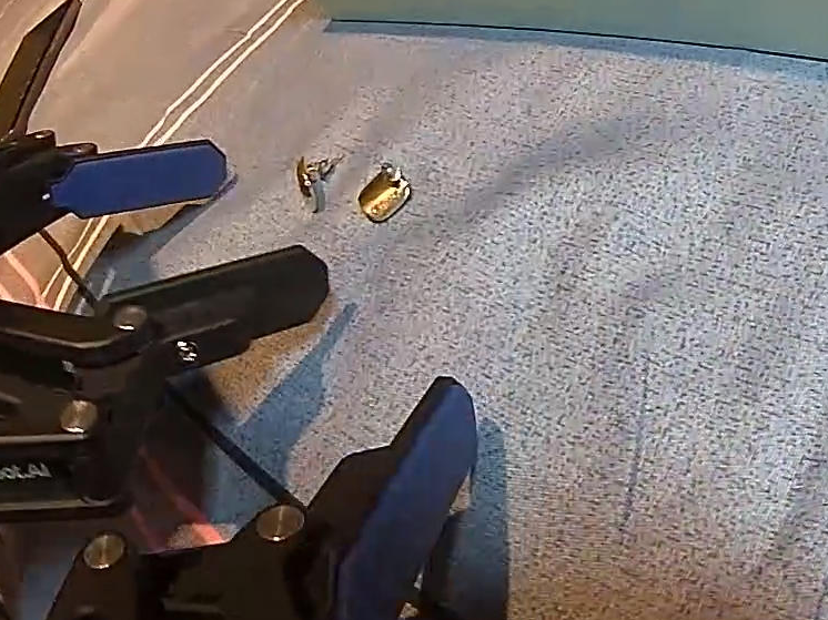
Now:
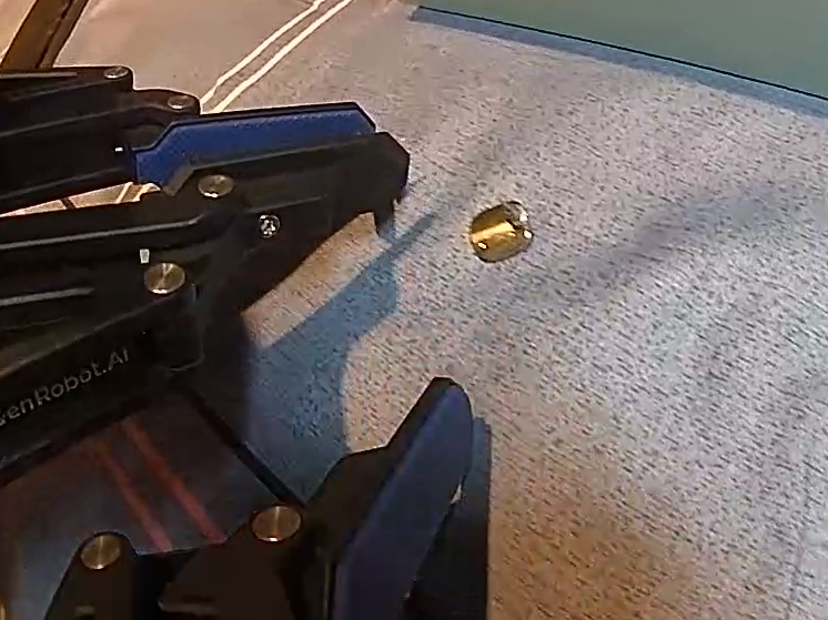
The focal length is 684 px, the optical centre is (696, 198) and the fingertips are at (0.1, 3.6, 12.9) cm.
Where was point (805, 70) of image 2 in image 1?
[654, 19]
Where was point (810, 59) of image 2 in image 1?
[657, 7]
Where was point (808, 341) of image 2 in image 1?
[648, 249]
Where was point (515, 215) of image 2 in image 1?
[394, 174]
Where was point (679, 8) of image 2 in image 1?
out of view
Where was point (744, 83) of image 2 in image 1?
[600, 40]
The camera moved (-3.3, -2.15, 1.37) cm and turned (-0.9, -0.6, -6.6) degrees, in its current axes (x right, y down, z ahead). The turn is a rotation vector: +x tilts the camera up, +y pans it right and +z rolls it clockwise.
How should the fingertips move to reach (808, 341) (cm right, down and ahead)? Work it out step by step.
Match in image 1: (648, 249)
Lens distortion: small
Without the rotation = (648, 249) rotated by (0.9, 0.6, 6.6) degrees = (650, 233)
Disparity in x = 650 − 808 = -158 px
Pixels from centre = 650 − 696 = -46 px
Depth = (focal length × move right − pixels from centre × move ahead) / disparity = (684 × (-3.3) − (-46) × 1.37) / (-158) = (-2257.2 − (-63.02)) / (-158) = -2194.18 / (-158) = 13.9 cm
Right of the camera = (x − centre x) × depth / focal length = (808 − 696) × 13.9 / 684 = 2.3 cm
Down from the camera = (y − centre y) × depth / focal length = (341 − 198) × 13.9 / 684 = 2.9 cm
Offset = (right, down, depth) − fingertips = (2.3, 2.9, 13.9) − (0.1, 3.6, 12.9) = (2.2, -0.7, 1.0) cm
If I closed now, would that point be between the fingertips? maybe
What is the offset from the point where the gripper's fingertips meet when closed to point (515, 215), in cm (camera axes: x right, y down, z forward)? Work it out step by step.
Match in image 1: (394, 174)
Lens distortion: too large to triangulate
Estimated depth ≈ 15.6 cm
Right of the camera = (x − centre x) × depth / focal length = (515 − 696) × 15.6 / 684 = -4.1 cm
Down from the camera = (y − centre y) × depth / focal length = (215 − 198) × 15.6 / 684 = 0.4 cm
Offset = (right, down, depth) − fingertips = (-4.1, 0.4, 15.6) − (0.1, 3.6, 12.9) = (-4.2, -3.2, 2.7) cm
If I closed now, would that point be between the fingertips? no
